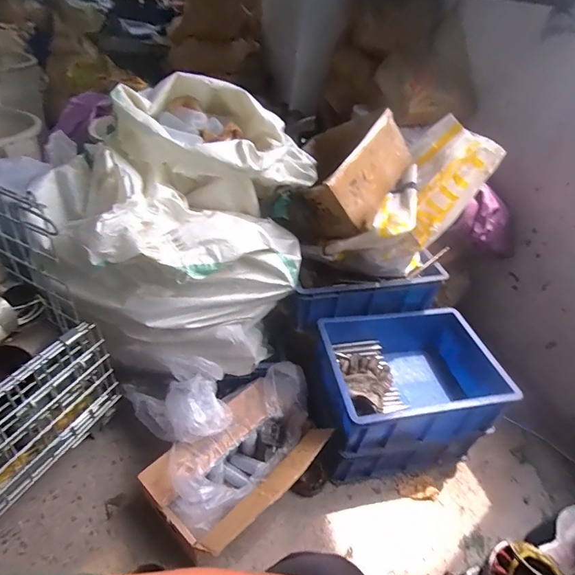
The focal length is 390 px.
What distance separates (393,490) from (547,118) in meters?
1.088

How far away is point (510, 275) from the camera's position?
124.8 cm

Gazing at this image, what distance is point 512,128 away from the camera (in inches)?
46.58

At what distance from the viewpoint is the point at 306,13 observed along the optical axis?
151.7 centimetres

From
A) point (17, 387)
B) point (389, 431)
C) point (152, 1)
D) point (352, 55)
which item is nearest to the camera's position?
point (17, 387)

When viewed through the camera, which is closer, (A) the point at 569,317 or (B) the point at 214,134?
(B) the point at 214,134

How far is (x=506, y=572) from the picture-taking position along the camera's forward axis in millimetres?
424

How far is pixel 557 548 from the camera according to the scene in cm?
47.5

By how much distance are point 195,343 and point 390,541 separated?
24.33 inches

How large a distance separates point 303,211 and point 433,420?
55.5 centimetres

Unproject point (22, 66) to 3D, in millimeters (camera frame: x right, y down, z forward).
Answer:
(-1260, -1048, 1845)

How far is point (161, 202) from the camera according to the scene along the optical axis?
0.748 meters

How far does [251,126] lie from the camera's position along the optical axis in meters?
0.906

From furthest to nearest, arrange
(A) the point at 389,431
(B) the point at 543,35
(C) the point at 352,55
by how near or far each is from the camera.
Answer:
(C) the point at 352,55 > (B) the point at 543,35 > (A) the point at 389,431

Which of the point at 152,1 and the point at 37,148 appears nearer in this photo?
the point at 37,148

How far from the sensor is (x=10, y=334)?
70.4 centimetres

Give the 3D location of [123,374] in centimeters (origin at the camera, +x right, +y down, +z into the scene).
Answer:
(-42.4, 22.4, 100.2)

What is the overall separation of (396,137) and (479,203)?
0.292 metres

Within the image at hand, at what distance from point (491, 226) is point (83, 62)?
2129 mm

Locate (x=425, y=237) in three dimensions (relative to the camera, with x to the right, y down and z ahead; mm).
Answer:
(315, -114, 884)

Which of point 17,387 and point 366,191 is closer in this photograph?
point 17,387

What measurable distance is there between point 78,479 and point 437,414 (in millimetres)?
819

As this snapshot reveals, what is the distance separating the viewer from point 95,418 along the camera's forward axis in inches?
33.90
